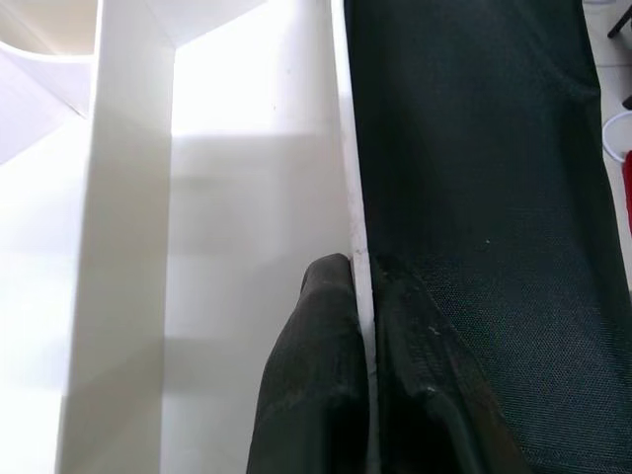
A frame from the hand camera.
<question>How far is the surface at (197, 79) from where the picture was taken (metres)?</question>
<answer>0.177 metres</answer>
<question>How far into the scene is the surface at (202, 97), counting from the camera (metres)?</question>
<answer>0.173 metres</answer>
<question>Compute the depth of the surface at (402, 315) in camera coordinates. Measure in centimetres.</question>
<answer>6.6 centimetres</answer>
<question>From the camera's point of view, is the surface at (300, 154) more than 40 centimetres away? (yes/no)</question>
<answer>No</answer>
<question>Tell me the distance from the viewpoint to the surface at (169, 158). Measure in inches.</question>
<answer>6.5 inches</answer>
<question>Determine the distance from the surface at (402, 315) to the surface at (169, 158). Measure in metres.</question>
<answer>0.133 metres</answer>
